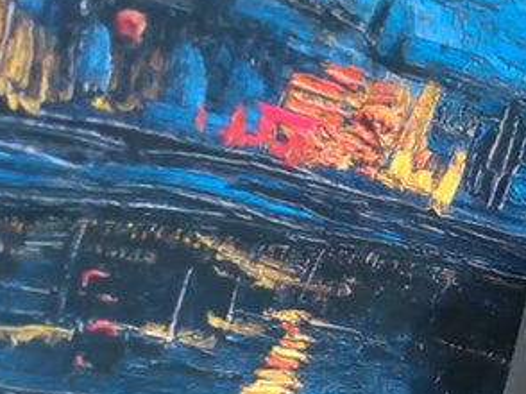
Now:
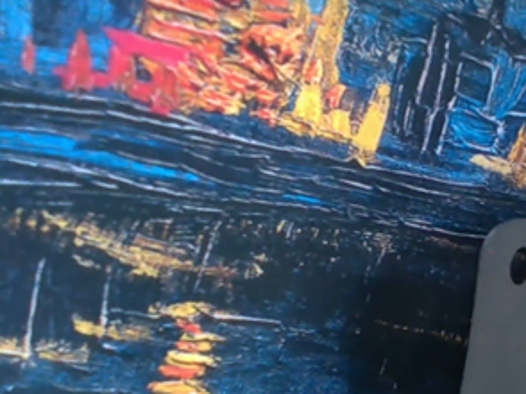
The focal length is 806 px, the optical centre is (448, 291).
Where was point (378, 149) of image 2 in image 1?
[452, 202]
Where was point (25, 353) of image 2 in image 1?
[169, 337]
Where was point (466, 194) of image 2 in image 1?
[520, 243]
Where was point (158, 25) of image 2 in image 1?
[296, 102]
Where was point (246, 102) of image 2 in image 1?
[354, 161]
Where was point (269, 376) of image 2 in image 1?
[347, 375]
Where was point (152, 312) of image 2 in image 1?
[266, 315]
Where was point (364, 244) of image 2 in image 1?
[432, 276]
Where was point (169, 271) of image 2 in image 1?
[282, 285]
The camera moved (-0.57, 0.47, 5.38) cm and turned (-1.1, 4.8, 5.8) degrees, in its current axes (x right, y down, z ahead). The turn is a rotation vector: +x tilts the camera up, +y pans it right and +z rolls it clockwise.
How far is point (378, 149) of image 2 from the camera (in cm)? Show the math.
In image 1: (452, 202)
Lens distortion: small
With the camera's turn undone = (452, 202) rotated by (1.1, -4.8, -5.8) degrees = (375, 189)
Parallax in y = 189 - 149 = 40 px
Pixels from centre = 189 - 291 = -102 px
Depth = (focal length · move down - pixels from centre · move ahead) / parallax = (806 · 0.47 - (-102) · 5.38) / 40 = (378.82 - (-548.76)) / 40 = 927.58 / 40 = 23.2 cm
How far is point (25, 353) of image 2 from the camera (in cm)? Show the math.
In image 1: (169, 337)
Lens distortion: small
With the camera's turn undone = (169, 337) rotated by (1.1, -4.8, -5.8) degrees = (97, 355)
Parallax in x = 97 - 25 = 72 px
Pixels from centre = 97 - 448 = -351 px
Depth = (focal length · move right - pixels from centre · move ahead) / parallax = (806 · (-0.57) - (-351) · 5.38) / 72 = (-459.42 - (-1888.38)) / 72 = 1428.96 / 72 = 19.8 cm
